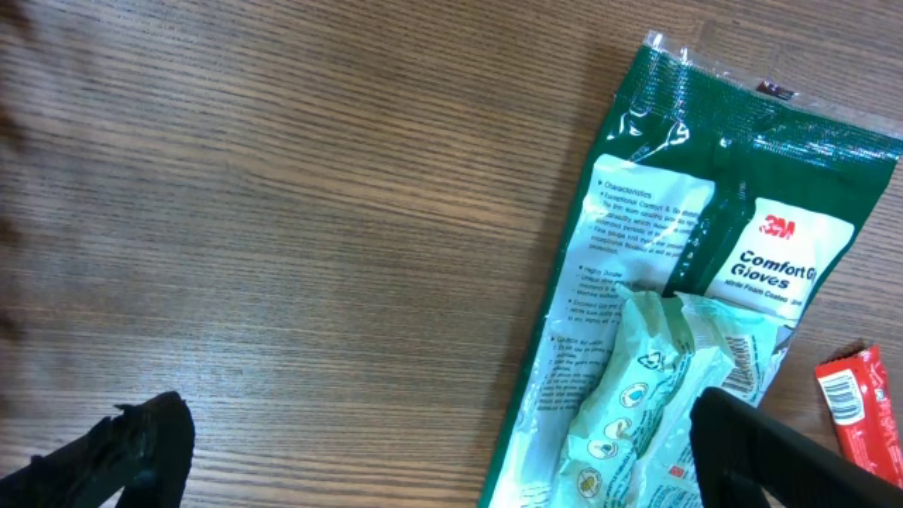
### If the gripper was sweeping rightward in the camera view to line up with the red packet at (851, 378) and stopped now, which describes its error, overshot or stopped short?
stopped short

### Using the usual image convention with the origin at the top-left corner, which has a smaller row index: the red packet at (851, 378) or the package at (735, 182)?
the package

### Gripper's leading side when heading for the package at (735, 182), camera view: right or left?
right

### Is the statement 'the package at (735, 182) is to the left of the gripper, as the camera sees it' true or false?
false

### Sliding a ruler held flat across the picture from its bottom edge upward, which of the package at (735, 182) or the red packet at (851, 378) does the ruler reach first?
the red packet

